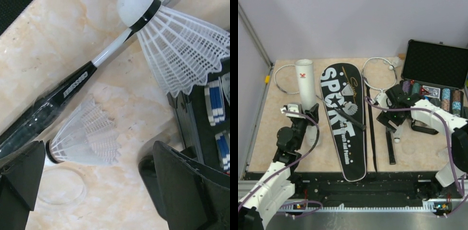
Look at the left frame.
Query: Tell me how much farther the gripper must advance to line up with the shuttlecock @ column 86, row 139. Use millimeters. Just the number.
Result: 45
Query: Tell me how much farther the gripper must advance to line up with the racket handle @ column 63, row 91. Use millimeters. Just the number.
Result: 48
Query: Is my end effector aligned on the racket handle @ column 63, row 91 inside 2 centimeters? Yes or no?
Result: No
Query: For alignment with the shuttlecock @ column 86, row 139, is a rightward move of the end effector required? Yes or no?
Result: No
